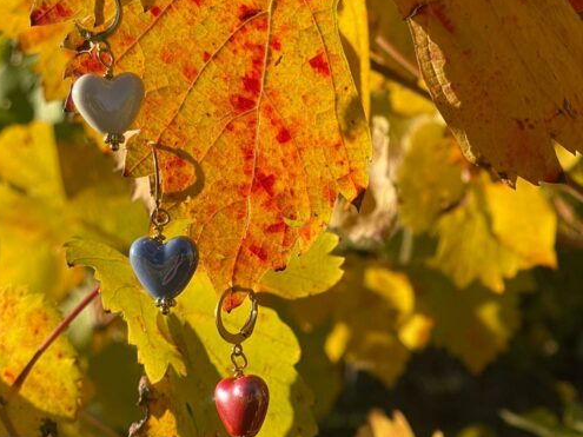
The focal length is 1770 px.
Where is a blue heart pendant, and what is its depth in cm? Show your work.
Pixel: (164, 266)
Opposite edges: (159, 239), (167, 312)
Size in the image = √((167 − 159)² + (312 − 239)²) = 73 px
True size ≈ 1.6 cm
Depth = focal length × true size ÷ size in the image = 1770 × 1.6 ÷ 73 = 38.8 cm
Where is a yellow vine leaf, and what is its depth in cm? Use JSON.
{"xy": [203, 372], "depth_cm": 44.0}
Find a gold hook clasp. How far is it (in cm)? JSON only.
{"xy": [112, 24], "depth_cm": 36.5}
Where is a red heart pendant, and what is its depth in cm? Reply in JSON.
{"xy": [243, 408], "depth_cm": 39.4}
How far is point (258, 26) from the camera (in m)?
0.373
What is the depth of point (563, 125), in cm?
35.4
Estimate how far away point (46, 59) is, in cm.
52.5
